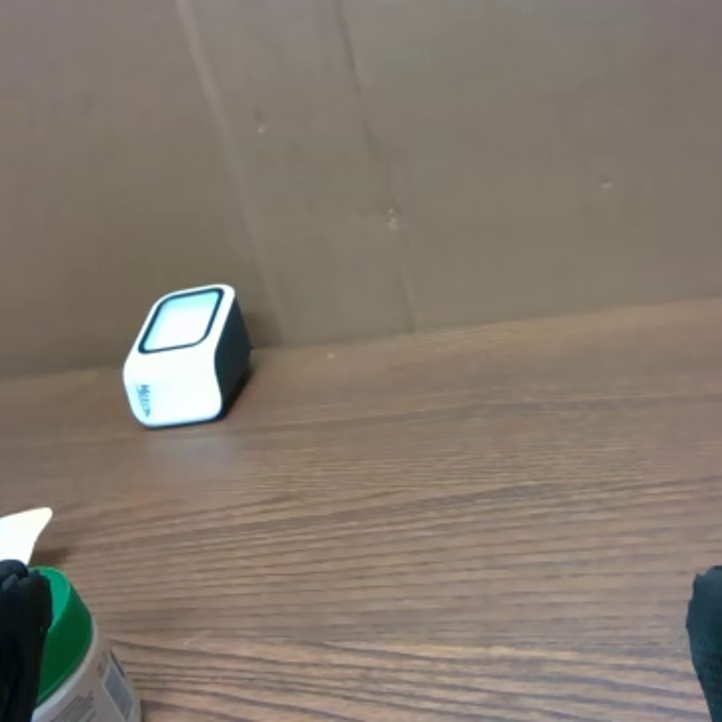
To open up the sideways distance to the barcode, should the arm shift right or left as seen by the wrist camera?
Right
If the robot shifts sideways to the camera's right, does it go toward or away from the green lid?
Away from
